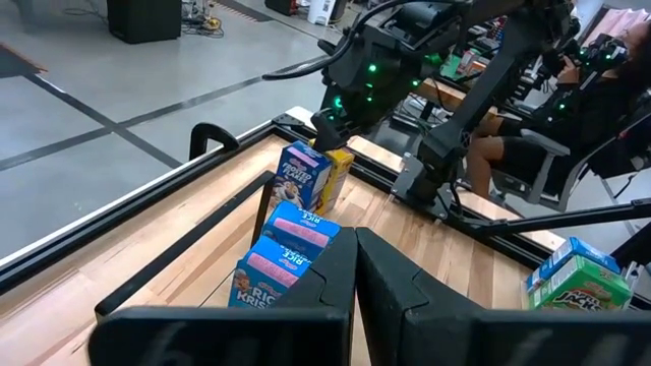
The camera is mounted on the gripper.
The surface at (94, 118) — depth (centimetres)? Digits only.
201.3
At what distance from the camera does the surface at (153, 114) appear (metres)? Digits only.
2.219
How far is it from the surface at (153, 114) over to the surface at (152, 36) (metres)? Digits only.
1.329
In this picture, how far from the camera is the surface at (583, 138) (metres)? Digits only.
1.540
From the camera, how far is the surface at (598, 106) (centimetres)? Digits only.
145.4
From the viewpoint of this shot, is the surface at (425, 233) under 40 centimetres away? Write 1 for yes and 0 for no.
0
